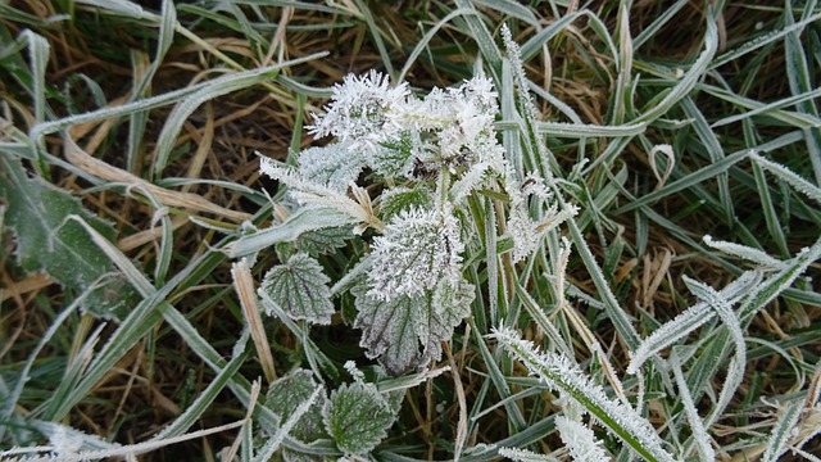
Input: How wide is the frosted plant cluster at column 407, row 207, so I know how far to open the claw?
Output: The true width of the frosted plant cluster at column 407, row 207 is 8.6 centimetres.
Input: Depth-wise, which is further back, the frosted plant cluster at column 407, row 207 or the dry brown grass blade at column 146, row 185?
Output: Of the pair the frosted plant cluster at column 407, row 207 and the dry brown grass blade at column 146, row 185, the one farther out is the dry brown grass blade.
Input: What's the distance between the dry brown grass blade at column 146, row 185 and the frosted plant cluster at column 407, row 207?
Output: The actual distance between the dry brown grass blade at column 146, row 185 and the frosted plant cluster at column 407, row 207 is close to 12.5 centimetres.
